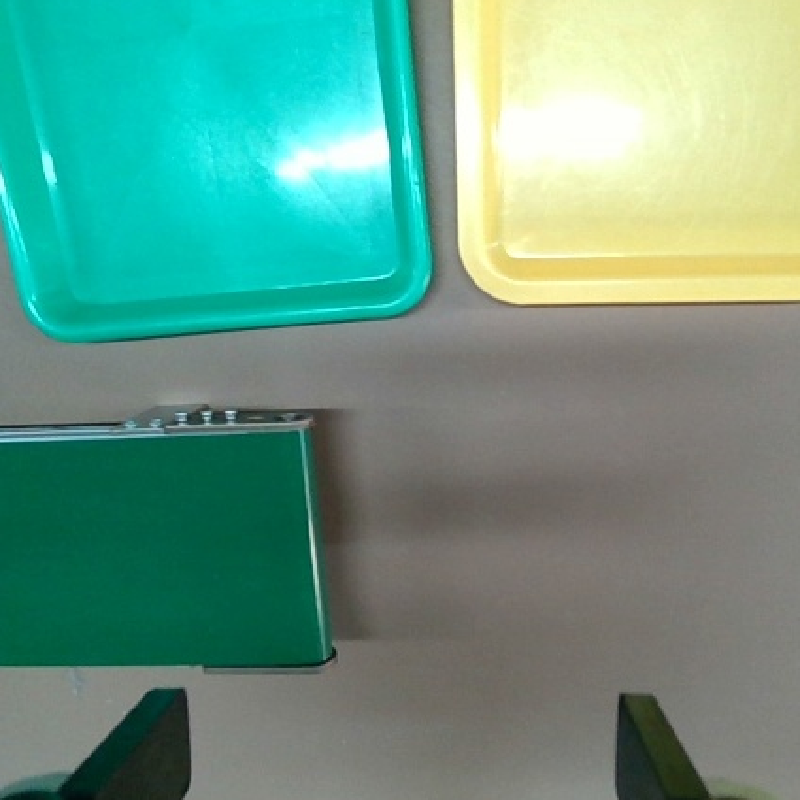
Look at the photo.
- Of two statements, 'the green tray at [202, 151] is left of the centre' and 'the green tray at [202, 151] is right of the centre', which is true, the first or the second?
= the first
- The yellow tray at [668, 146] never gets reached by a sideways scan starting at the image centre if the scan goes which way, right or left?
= left
